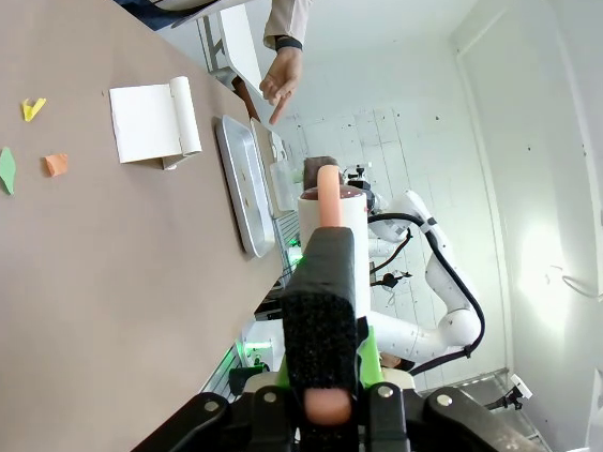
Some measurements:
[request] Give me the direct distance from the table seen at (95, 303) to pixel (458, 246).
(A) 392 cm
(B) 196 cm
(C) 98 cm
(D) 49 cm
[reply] A
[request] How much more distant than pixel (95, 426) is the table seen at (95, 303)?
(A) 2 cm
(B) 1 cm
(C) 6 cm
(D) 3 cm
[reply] C
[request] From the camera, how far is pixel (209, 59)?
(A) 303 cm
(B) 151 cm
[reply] B
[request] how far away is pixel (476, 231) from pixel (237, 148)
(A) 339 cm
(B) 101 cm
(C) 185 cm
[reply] A
